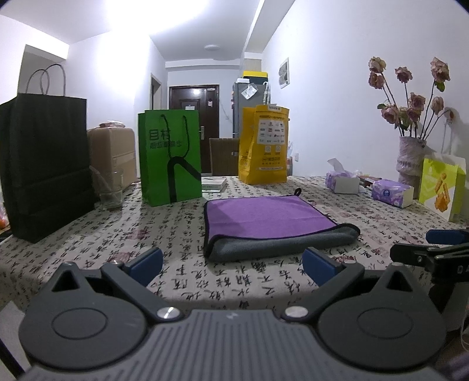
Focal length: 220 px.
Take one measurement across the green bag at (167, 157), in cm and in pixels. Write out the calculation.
Real size: about 17.7 cm
Edges: (139, 158), (200, 156)
Apparent size = sqrt((200 - 139)^2 + (158 - 156)^2) = 61 px
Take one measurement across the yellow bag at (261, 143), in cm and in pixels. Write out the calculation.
Real size: about 18.8 cm
Edges: (239, 143), (287, 145)
Apparent size = sqrt((287 - 239)^2 + (145 - 143)^2) = 48 px
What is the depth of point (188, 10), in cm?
214.9
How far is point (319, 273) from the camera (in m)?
0.114
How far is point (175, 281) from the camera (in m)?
0.275
